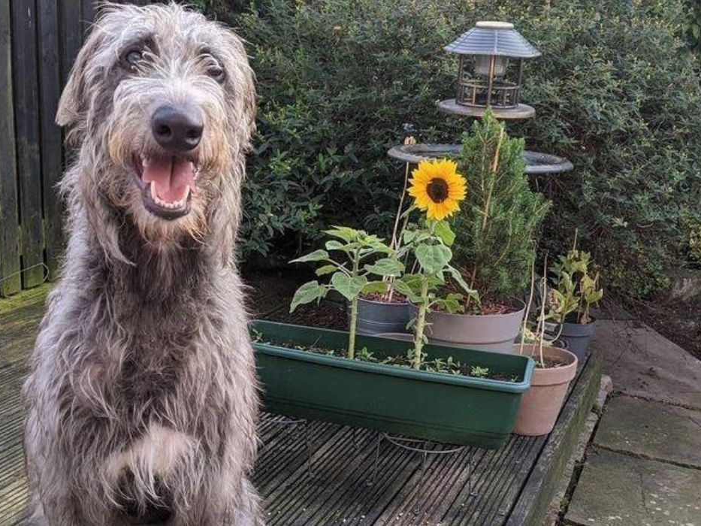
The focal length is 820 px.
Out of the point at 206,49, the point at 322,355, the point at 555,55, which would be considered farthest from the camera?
the point at 555,55

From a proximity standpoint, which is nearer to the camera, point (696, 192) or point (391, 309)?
point (391, 309)

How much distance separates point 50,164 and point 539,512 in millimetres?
3717

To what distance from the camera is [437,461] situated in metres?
3.29

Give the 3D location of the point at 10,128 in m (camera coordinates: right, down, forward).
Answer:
(-2.01, -0.79, 4.90)

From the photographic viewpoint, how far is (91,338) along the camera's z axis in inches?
79.5

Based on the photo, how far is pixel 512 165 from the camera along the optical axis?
346 cm

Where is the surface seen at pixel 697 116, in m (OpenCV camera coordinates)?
(2.10, -0.89, 4.96)

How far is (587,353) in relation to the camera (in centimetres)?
478

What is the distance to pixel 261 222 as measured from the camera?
188 inches

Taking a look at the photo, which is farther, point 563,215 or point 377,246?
point 563,215

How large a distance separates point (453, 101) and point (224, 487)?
2544 mm

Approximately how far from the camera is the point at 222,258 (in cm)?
208

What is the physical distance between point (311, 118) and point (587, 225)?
178 cm

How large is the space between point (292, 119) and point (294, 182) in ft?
1.25

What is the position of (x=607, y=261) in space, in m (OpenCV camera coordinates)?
(1.66, -0.01, 5.29)

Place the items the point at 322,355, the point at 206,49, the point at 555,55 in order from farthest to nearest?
1. the point at 555,55
2. the point at 322,355
3. the point at 206,49

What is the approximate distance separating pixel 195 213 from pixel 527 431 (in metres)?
2.20

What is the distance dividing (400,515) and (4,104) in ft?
11.3

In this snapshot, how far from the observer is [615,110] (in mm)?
4574

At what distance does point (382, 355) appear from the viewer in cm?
323

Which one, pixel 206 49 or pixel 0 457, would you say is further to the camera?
pixel 0 457

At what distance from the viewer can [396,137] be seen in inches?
199
